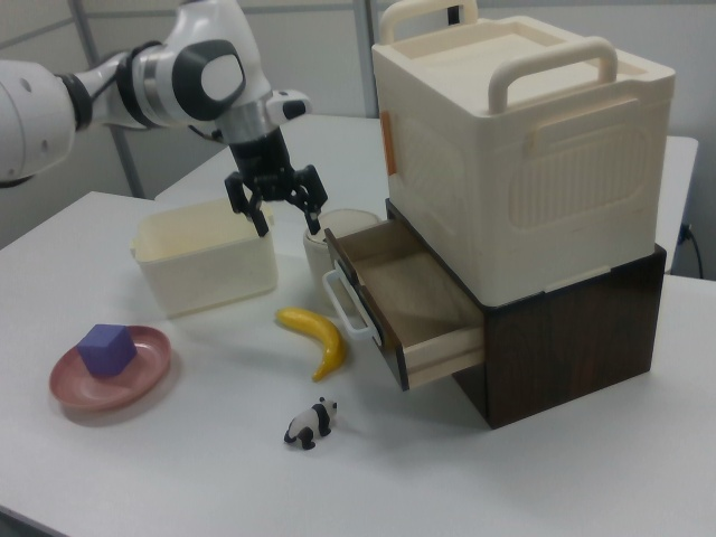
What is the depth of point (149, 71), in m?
0.788
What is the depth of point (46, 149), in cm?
61.8
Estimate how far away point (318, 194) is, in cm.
97.1
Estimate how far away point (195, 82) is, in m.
0.777
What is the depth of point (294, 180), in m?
0.969
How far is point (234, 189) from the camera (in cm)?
99.7
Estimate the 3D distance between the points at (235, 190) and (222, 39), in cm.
24.0
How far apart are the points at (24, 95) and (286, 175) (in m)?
0.404
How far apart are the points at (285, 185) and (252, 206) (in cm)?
7.1
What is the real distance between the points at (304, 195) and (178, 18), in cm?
28.9
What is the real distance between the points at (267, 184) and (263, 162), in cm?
5.0
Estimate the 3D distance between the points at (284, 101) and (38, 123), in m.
0.367
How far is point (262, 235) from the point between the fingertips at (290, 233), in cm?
4.5
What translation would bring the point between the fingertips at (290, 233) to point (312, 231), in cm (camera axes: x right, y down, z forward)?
3.6, -0.2, -3.3
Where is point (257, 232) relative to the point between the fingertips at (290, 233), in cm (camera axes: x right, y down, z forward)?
-5.0, -0.2, 0.7
